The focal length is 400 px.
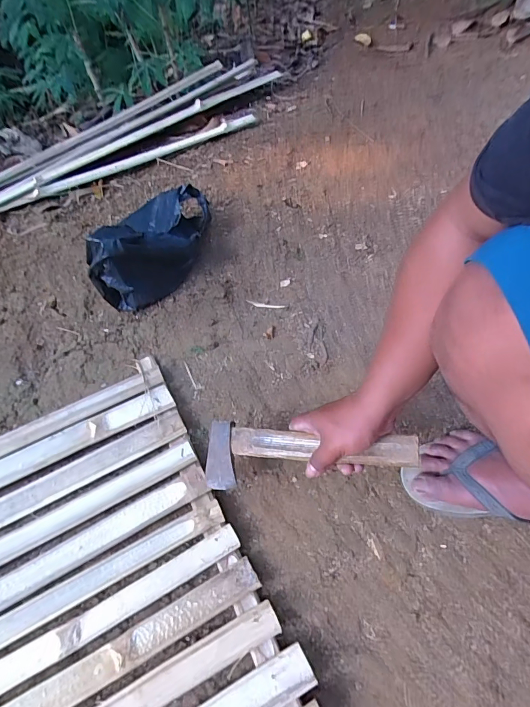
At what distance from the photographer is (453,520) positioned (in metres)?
0.529

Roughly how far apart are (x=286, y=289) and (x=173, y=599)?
535mm

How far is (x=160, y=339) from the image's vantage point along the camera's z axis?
725mm

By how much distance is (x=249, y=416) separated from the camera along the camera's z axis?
630mm

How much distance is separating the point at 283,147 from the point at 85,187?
1.695 ft

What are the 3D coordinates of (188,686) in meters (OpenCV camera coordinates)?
(-0.083, 0.364, 0.435)

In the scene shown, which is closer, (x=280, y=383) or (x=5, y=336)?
(x=280, y=383)

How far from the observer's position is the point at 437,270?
0.353 metres

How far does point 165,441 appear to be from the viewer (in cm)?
59.9

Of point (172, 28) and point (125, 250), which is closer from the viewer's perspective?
point (125, 250)

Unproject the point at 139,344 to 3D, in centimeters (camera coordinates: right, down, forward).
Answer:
(-22.9, -1.7, 72.4)

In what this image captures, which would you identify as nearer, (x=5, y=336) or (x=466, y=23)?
(x=5, y=336)

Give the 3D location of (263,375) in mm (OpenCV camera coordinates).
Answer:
(-3, 37, 673)

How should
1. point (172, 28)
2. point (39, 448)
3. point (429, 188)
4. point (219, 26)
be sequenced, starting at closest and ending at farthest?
1. point (39, 448)
2. point (429, 188)
3. point (172, 28)
4. point (219, 26)

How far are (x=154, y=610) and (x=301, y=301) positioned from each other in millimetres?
531

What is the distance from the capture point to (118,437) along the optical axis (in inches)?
24.01

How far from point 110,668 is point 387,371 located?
45.3 centimetres

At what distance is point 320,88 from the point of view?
50.03 inches

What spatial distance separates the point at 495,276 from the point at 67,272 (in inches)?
32.80

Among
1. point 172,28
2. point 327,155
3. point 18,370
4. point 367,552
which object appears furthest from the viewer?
point 172,28

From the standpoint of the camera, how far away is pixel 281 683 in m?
0.429

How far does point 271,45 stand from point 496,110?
0.970m

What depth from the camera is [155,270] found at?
726mm
